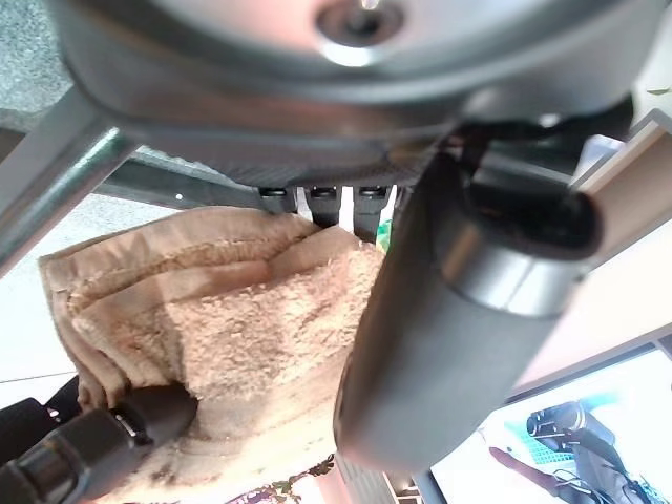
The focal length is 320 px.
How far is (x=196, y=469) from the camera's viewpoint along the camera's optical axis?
0.145 metres

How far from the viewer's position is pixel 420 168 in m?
0.070

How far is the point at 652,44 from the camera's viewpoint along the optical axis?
49 mm

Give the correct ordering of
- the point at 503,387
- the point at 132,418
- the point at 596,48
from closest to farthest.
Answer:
1. the point at 596,48
2. the point at 503,387
3. the point at 132,418

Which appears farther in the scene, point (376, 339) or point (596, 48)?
point (376, 339)

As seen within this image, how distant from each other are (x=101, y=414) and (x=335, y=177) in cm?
12.2

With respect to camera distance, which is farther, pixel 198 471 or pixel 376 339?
pixel 198 471

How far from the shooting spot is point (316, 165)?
0.233 ft

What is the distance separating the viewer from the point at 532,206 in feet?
0.175

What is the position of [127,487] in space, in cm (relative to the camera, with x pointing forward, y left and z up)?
(14.1, 9.9, -9.7)

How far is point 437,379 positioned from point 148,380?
126mm

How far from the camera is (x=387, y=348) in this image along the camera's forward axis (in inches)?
2.63

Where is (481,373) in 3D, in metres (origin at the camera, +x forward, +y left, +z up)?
(0.061, -0.025, -0.020)

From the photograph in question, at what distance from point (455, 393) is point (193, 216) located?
0.419ft

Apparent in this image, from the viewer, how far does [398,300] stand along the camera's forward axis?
6.2 centimetres

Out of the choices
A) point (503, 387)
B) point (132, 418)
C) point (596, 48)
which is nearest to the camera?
point (596, 48)

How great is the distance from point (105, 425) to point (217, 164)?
108mm

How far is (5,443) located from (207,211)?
153 millimetres

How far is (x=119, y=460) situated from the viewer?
11.4cm

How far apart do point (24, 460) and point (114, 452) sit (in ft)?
0.085

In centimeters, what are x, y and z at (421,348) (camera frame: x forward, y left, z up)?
(6.2, -1.4, -1.5)

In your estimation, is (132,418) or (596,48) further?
(132,418)

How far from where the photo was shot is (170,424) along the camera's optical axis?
132 millimetres
